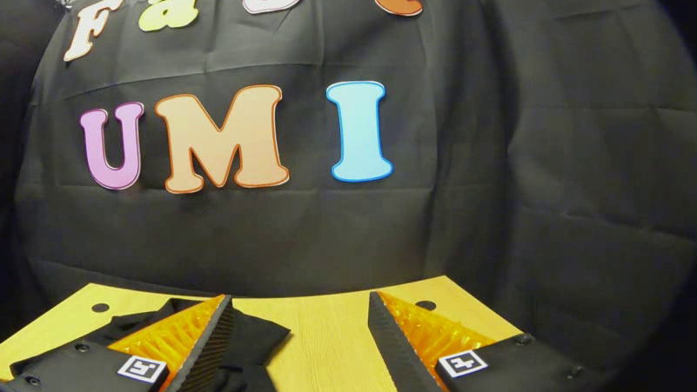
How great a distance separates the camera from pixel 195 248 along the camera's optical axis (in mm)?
684

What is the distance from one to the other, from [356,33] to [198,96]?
1.555 feet

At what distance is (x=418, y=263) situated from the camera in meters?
0.780

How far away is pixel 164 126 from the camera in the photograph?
637mm

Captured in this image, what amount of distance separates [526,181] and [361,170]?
1.743 ft

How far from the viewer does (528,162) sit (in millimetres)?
762

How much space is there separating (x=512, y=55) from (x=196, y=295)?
1.319 meters

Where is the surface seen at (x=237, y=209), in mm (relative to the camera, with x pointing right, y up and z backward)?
(-277, -40, -688)

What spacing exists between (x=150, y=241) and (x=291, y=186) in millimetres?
449

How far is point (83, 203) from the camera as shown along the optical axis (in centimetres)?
60.9

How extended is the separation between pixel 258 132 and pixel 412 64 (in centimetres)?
46.7

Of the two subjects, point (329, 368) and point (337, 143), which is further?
point (337, 143)

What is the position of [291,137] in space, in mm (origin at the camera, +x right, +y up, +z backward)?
(-136, 165, -689)

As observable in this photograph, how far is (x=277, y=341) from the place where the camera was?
466 millimetres

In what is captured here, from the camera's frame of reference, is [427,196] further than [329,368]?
Yes

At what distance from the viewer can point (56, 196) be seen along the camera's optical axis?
584 mm

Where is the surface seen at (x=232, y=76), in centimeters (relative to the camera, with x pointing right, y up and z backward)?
(-29.0, 36.3, -65.0)

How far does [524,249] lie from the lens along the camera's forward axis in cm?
78.8

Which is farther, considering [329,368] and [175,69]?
[175,69]

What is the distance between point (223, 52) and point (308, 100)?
11.68 inches

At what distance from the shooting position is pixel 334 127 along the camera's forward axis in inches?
27.64
